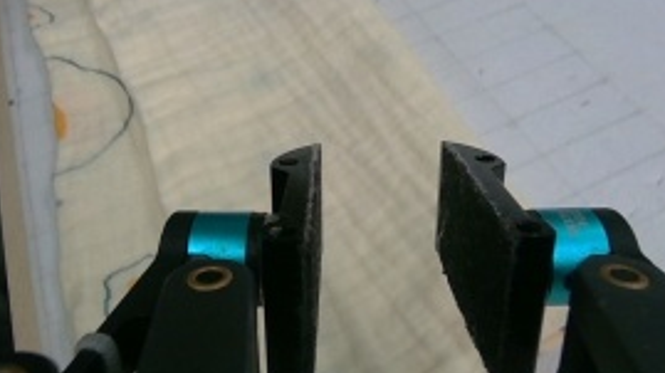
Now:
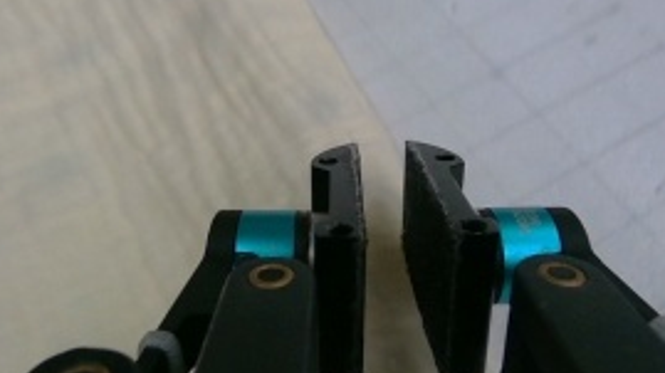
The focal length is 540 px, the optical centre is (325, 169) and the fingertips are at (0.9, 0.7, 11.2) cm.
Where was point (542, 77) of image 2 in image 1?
[547, 128]
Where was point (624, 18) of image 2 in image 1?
[611, 88]
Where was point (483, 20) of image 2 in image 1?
[503, 83]
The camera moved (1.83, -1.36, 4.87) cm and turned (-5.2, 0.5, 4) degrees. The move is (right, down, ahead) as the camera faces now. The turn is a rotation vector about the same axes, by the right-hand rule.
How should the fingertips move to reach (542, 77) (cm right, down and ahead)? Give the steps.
Match in image 1: (547, 128)
Lens distortion: small
Corrected for the turn = (547, 128) rotated by (5.2, -0.5, -4) degrees = (539, 63)
Shift in y = 63 - 77 = -14 px
Pixels from centre = 63 - 169 = -106 px
Depth = (focal length * move down - pixels from centre * move ahead) / shift = (540 * (-1.36) - (-106) * 4.87) / (-14) = (-734.4 - (-516.22)) / (-14) = -218.18 / (-14) = 15.6 cm
Right of the camera = (x - centre x) * depth / focal length = (542 - 325) * 15.6 / 540 = 6.3 cm
Down from the camera = (y - centre y) * depth / focal length = (77 - 169) * 15.6 / 540 = -2.7 cm
From the fingertips = (right, down, depth) - fingertips = (6.3, -2.7, 15.6) - (0.9, 0.7, 11.2) = (5.4, -3.4, 4.4) cm
Would closing now pinch that exact spot? no
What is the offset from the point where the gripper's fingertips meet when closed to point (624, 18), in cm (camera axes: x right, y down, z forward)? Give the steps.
Match in image 1: (611, 88)
Lens distortion: small
Corrected for the turn = (611, 88) rotated by (5.2, -0.5, -4) degrees = (602, 18)
Shift in x = 602 - 624 = -22 px
Pixels from centre = 602 - 325 = 277 px
Depth = (focal length * move right - pixels from centre * move ahead) / shift = (540 * 1.83 - 277 * 4.87) / (-22) = (988.2 - 1348.99) / (-22) = -360.79 / (-22) = 16.4 cm
Right of the camera = (x - centre x) * depth / focal length = (624 - 325) * 16.4 / 540 = 9.1 cm
Down from the camera = (y - centre y) * depth / focal length = (18 - 169) * 16.4 / 540 = -4.6 cm
From the fingertips = (right, down, depth) - fingertips = (9.1, -4.6, 16.4) - (0.9, 0.7, 11.2) = (8.2, -5.3, 5.2) cm
Would closing now pinch that exact spot? no
